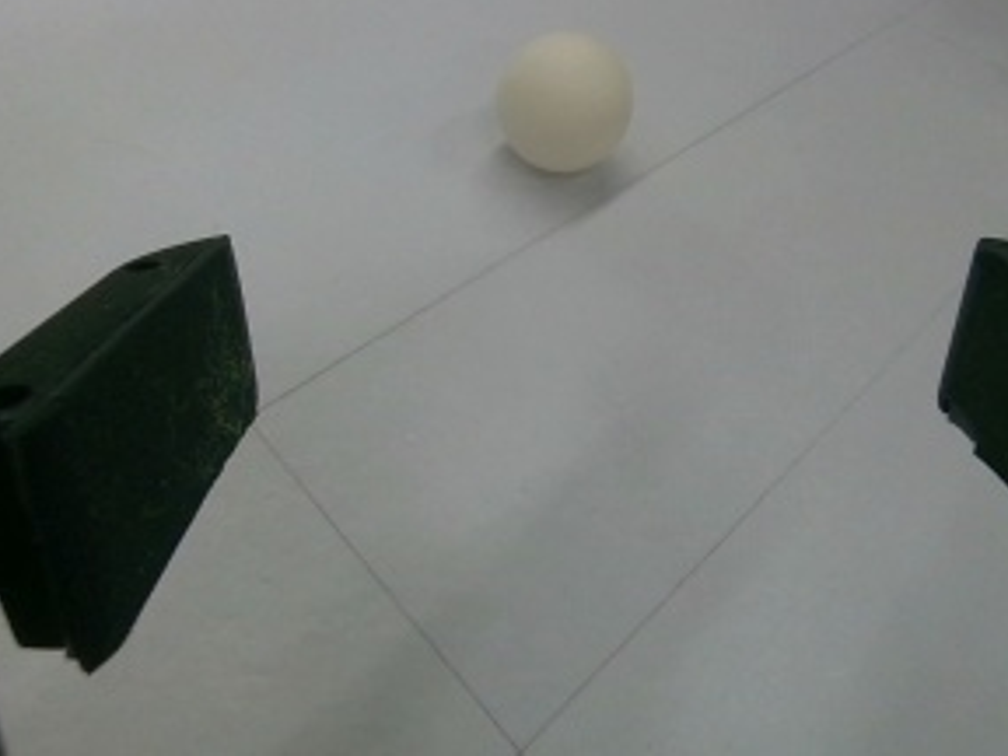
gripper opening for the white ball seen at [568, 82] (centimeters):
4
